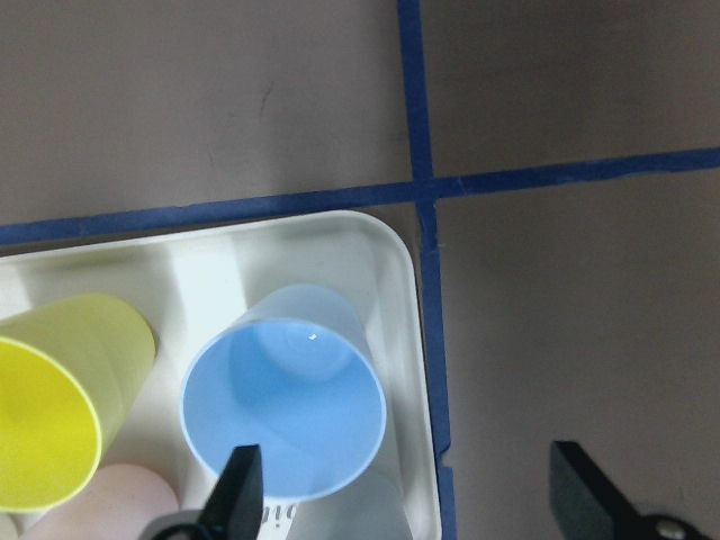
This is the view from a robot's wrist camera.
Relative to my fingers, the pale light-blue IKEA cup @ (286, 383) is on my left.
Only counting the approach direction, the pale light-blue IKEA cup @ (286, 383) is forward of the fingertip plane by 10.9 cm.
